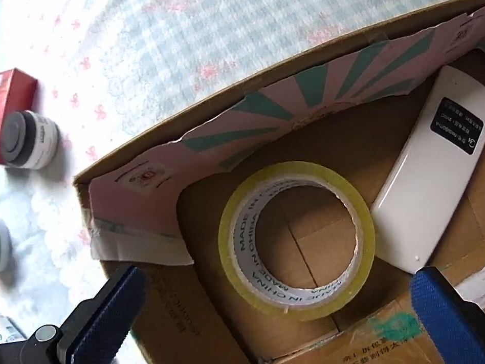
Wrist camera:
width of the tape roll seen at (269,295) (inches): 3.7
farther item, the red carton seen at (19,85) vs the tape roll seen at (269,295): red carton
